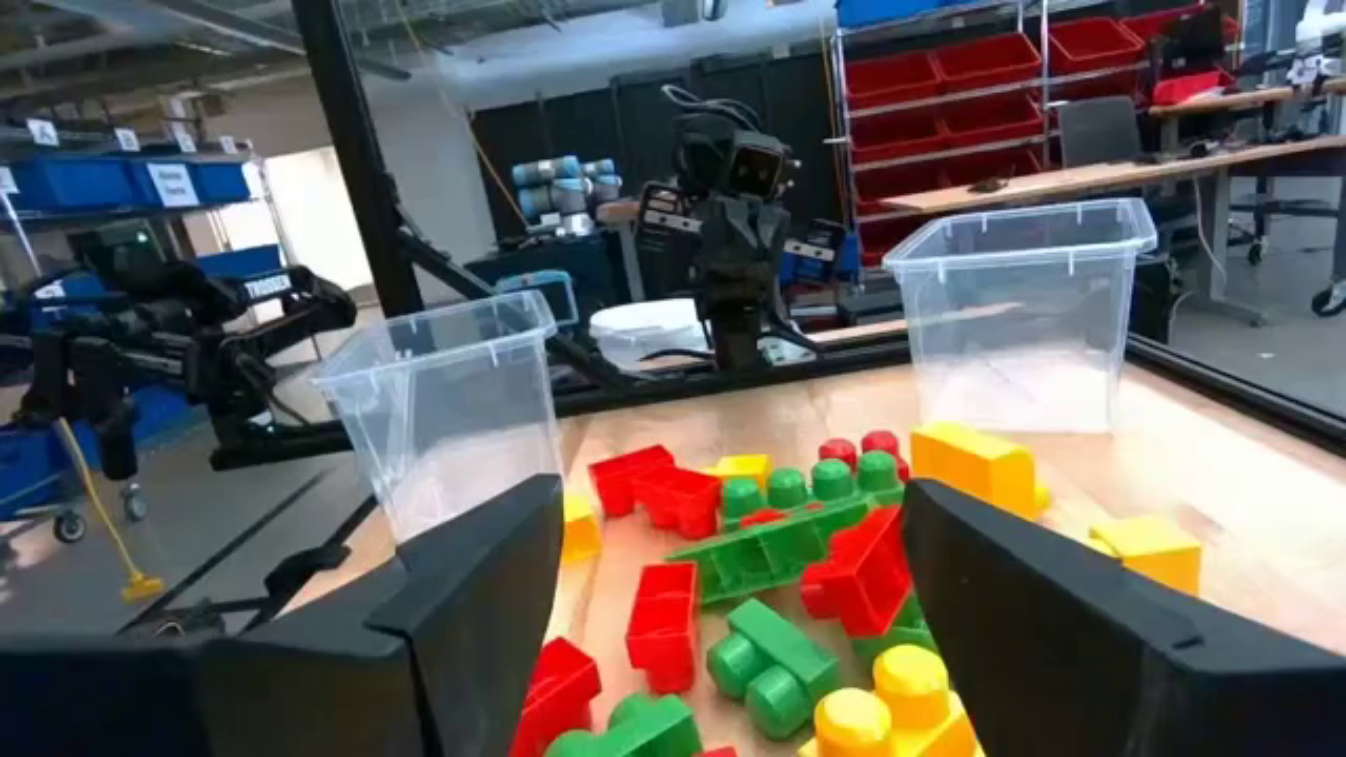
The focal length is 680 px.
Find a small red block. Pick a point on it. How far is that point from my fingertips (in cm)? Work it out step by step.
Where the fingertips would meet: pixel (741, 498), depth ≈ 10.9 cm
Small red block: pixel (661, 629), depth ≈ 33.6 cm
Ahead = object depth - fingertip depth = 33.6 - 10.9 = 22.7 cm
Right of the fingertips ≈ -1.8 cm
Down from the fingertips ≈ 10.4 cm
Total distance = √(ahead² + right² + down²) = √(22.7² + (-1.8)² + 10.4²) = 25.0 cm
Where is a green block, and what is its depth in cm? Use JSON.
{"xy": [653, 726], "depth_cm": 27.9}
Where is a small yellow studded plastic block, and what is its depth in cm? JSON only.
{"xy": [905, 722], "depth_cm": 24.6}
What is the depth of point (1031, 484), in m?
0.392
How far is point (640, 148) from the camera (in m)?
4.621
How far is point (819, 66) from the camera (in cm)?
462.9
